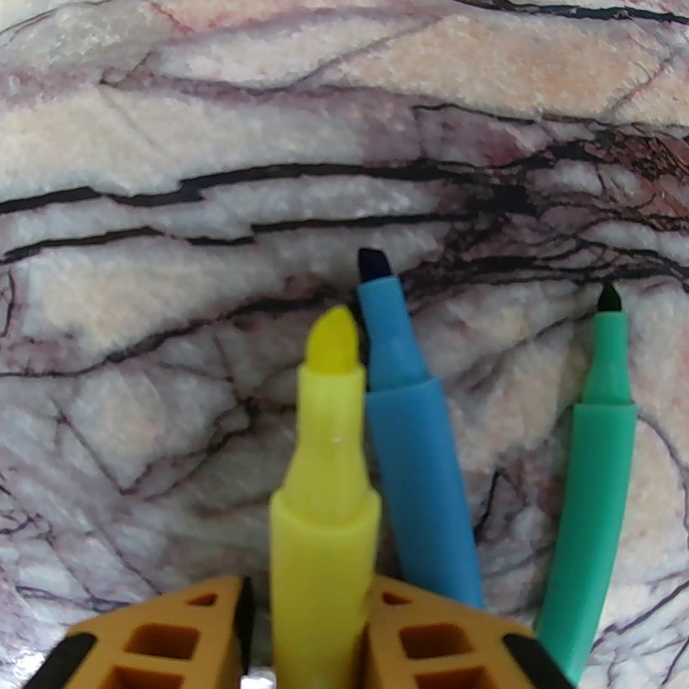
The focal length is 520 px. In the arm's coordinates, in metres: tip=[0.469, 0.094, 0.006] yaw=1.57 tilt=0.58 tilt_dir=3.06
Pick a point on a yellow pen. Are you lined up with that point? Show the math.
Yellow pen: at (325, 638)
Where the gripper would land: (314, 556)
Offset right in the image ≈ 0.000 m
Offset up in the image ≈ -0.003 m
Image right, in the arm's axes = (cos(yaw), sin(yaw)) = (cos(1.57), sin(1.57)) = (0.001, 1.000)
Image up, in the arm's axes = (-sin(yaw), cos(yaw)) = (-1.000, 0.001)
Move = offset right × image right + offset up × image up = 0.000 × (0.001, 1.000) + (-0.003) × (-1.000, 0.001) = (0.003, 0.000) m
Goal = tip + move = (0.469, 0.094) + (0.003, 0.000) = (0.472, 0.094) m
Length of the move = √(0.003² + 0.000²) = 0.003 m
Lined up (within 0.02 m)? 0.003 < 0.02, so yes
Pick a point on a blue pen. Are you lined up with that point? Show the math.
Blue pen: at (408, 416)
Where the gripper would land: (314, 556)
Offset right in the image ≈ 0.016 m
Offset up in the image ≈ 0.028 m
Image right, in the arm's axes = (cos(yaw), sin(yaw)) = (cos(1.57), sin(1.57)) = (0.001, 1.000)
Image up, in the arm's axes = (-sin(yaw), cos(yaw)) = (-1.000, 0.001)
Move = offset right × image right + offset up × image up = 0.016 × (0.001, 1.000) + 0.028 × (-1.000, 0.001) = (-0.028, 0.016) m
Goal = tip + move = (0.469, 0.094) + (-0.028, 0.016) = (0.441, 0.110) m
Length of the move = √((-0.028)² + 0.016²) = 0.032 m
Lined up (within 0.02 m)? 0.032 ≥ 0.02, so no
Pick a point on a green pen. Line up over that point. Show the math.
Green pen: at (603, 432)
Where the gripper would land: (314, 556)
Offset right in the image ≈ 0.059 m
Offset up in the image ≈ 0.021 m
Image right, in the arm's axes = (cos(yaw), sin(yaw)) = (cos(1.57), sin(1.57)) = (0.001, 1.000)
Image up, in the arm's axes = (-sin(yaw), cos(yaw)) = (-1.000, 0.001)
Move = offset right × image right + offset up × image up = 0.059 × (0.001, 1.000) + 0.021 × (-1.000, 0.001) = (-0.021, 0.059) m
Goal = tip + move = (0.469, 0.094) + (-0.021, 0.059) = (0.448, 0.153) m
Length of the move = √((-0.021)² + 0.059²) = 0.063 m
Lined up before moving (within 0.02 m)? 0.063 ≥ 0.02, so no
